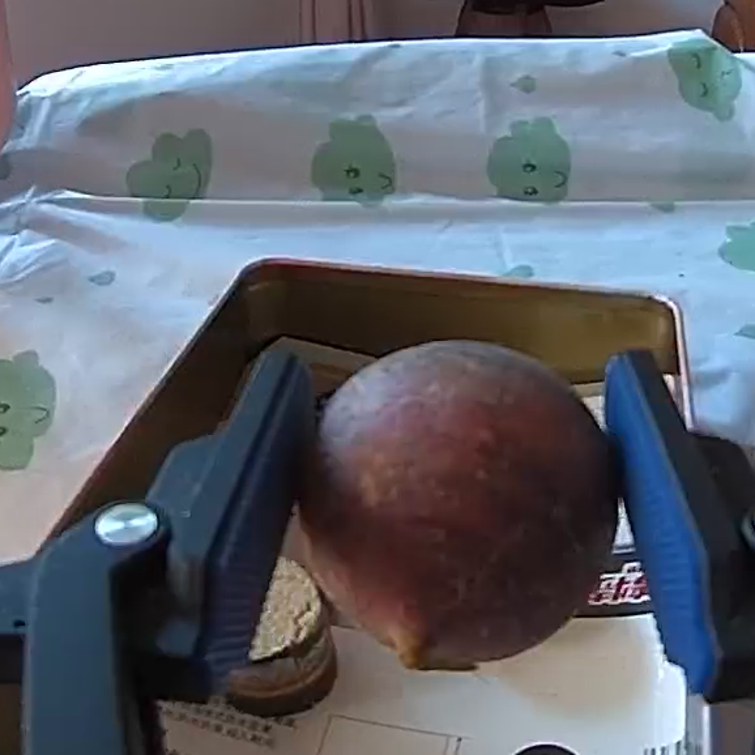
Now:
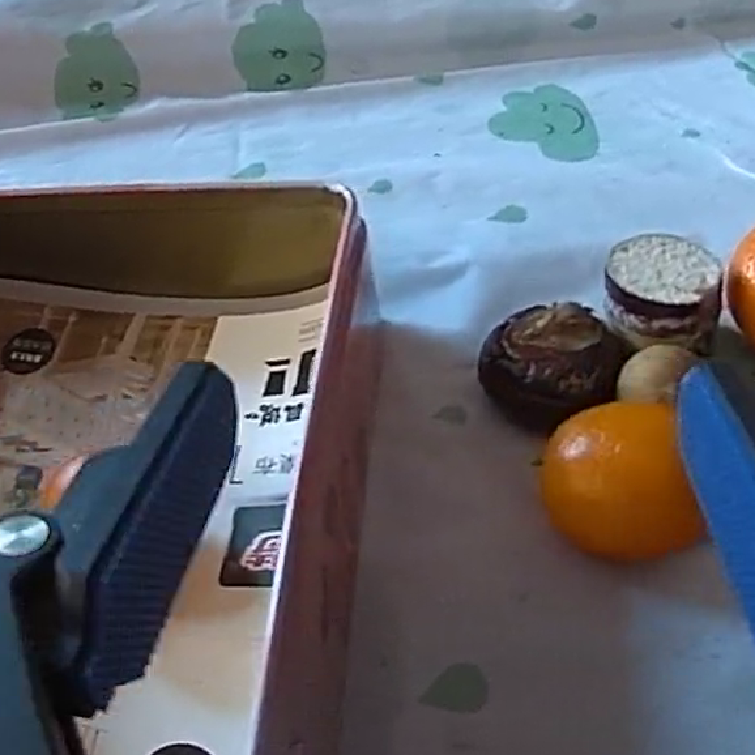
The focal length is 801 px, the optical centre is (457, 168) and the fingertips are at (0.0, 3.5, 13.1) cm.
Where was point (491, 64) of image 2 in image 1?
[713, 198]
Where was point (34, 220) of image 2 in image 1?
[344, 291]
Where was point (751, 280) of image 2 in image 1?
out of view
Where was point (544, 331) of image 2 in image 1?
out of view
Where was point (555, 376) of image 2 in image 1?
out of view
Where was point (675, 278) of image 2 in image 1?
out of view
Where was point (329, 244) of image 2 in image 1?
[638, 344]
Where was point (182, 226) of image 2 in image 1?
[476, 314]
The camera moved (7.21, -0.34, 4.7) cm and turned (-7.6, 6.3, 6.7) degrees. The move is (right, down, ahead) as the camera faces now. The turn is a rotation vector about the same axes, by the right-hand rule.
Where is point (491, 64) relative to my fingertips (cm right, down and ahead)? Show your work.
In image 1: (713, 198)
Lens distortion: too large to triangulate
Depth ≈ 38.0 cm
Right of the camera = (x - centre x) · depth / focal length = (491 - 457) · 38.0 / 801 = 1.6 cm
Down from the camera = (y - centre y) · depth / focal length = (64 - 168) · 38.0 / 801 = -4.9 cm
Offset = (right, down, depth) - fingertips = (1.6, -4.9, 38.0) - (0.0, 3.5, 13.1) = (1.6, -8.4, 24.9) cm
Between the fingers? no
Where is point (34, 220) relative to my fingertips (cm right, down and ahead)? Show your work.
In image 1: (344, 291)
Lens distortion: too large to triangulate
Depth ≈ 22.5 cm
Right of the camera ≈ -13.2 cm
Down from the camera ≈ 1.6 cm
Offset = (right, down, depth) - fingertips = (-13.2, 1.6, 22.5) - (0.0, 3.5, 13.1) = (-13.2, -1.9, 9.4) cm
Between the fingers? no
